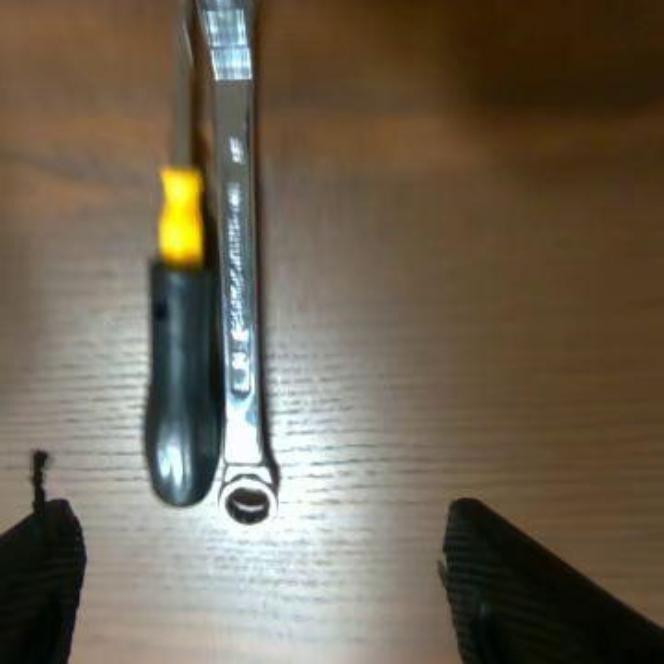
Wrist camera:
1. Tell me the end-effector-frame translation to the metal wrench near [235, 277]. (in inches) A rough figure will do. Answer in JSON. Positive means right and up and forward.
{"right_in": 0, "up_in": 1, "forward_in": 3}
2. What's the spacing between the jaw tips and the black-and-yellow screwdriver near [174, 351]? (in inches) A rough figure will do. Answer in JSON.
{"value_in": 3}
